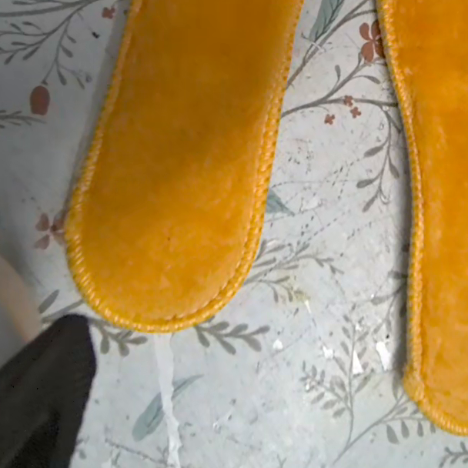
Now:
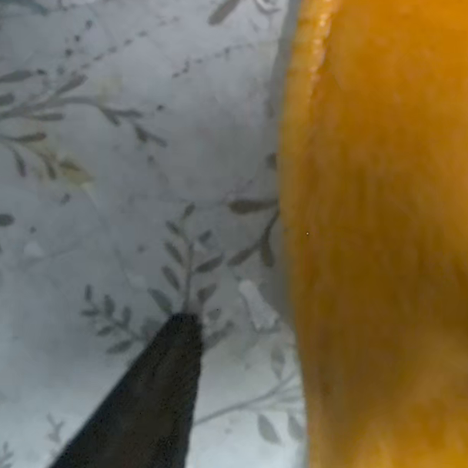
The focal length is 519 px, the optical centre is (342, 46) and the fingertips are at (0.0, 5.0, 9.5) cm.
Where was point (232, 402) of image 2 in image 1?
[373, 421]
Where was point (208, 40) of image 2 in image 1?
[362, 219]
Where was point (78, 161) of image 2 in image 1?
[303, 289]
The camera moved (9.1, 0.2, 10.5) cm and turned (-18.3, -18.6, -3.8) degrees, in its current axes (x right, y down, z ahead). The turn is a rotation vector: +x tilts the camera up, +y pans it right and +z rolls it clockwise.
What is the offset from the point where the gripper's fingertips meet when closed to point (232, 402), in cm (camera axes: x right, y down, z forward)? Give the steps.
In image 1: (373, 421)
Lens distortion: small
Corrected for the turn = (373, 421) rotated by (18.3, 18.6, 3.8) degrees = (515, 230)
Parallax in x = 515 - 232 = 283 px
Pixels from centre = 515 - 342 = 173 px
Depth = (focal length * move right - pixels from centre * move ahead) / parallax = (519 * 9.1 - 173 * 10.5) / 283 = (4722.9 - 1816.5) / 283 = 2906.4 / 283 = 10.3 cm
Right of the camera ≈ -2.2 cm
Down from the camera ≈ 6.7 cm
Offset = (right, down, depth) - fingertips = (-2.2, 6.7, 10.3) - (0.0, 5.0, 9.5) = (-2.2, 1.7, 0.8) cm
Would closing now pinch that exact spot? maybe
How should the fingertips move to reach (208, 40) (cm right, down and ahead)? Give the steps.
In image 1: (362, 219)
Lens distortion: small
Corrected for the turn = (362, 219) rotated by (18.3, 18.6, 3.8) degrees = (528, 58)
Parallax in x = 528 - 208 = 320 px
Pixels from centre = 528 - 342 = 186 px
Depth = (focal length * move right - pixels from centre * move ahead) / parallax = (519 * 9.1 - 186 * 10.5) / 320 = (4722.9 - 1953) / 320 = 2769.9 / 320 = 8.7 cm
Right of the camera = (x - centre x) * depth / focal length = (208 - 342) * 8.7 / 519 = -2.2 cm
Down from the camera = (y - centre y) * depth / focal length = (40 - 46) * 8.7 / 519 = -0.1 cm
Offset = (right, down, depth) - fingertips = (-2.2, -0.1, 8.7) - (0.0, 5.0, 9.5) = (-2.2, -5.1, -0.8) cm
Would closing now pinch that exact spot? no
